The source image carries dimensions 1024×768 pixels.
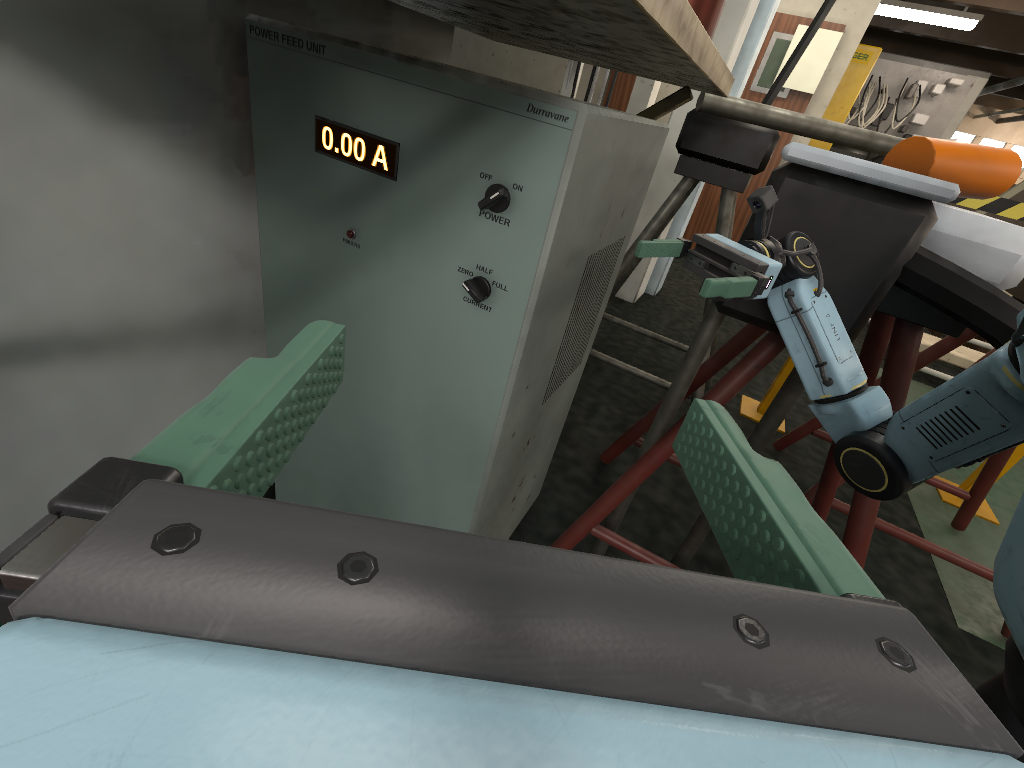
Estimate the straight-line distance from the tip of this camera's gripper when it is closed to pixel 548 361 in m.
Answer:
0.680

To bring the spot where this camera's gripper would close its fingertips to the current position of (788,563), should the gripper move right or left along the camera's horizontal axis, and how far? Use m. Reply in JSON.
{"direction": "right", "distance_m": 0.055}

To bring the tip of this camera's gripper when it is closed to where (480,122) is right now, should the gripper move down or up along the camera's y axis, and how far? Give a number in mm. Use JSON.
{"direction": "up", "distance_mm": 311}

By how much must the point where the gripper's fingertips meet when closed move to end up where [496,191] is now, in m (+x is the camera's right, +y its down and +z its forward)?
(-0.021, -0.228, 0.404)

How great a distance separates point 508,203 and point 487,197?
0.095ft

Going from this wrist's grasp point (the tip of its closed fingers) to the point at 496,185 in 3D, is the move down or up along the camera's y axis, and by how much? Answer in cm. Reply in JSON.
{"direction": "up", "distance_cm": 24.2}

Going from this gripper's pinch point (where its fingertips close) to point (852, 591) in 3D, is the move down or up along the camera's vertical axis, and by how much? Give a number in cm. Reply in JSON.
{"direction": "down", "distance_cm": 3.8}

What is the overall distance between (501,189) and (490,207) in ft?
0.104

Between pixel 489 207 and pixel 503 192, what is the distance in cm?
2.9

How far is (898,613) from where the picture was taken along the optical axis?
0.070 m

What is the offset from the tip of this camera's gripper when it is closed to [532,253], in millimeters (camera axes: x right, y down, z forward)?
(23, -166, 444)

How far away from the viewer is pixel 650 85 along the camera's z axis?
3.389 meters

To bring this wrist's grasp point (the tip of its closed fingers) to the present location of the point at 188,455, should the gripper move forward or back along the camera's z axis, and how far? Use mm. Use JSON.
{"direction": "back", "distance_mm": 70}

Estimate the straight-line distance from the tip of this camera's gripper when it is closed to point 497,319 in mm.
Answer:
515

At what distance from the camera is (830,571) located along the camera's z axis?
0.093 metres

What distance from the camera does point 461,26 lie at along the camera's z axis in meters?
1.111

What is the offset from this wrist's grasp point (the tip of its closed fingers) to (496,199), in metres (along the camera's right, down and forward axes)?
(-0.021, -0.220, 0.409)

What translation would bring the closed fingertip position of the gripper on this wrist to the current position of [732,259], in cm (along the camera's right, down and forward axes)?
(27.5, -15.8, 44.4)

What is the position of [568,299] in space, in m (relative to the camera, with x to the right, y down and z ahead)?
(0.092, -0.138, 0.771)

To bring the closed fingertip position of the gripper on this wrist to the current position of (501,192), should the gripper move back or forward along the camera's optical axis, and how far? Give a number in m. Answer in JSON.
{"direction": "forward", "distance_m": 0.408}
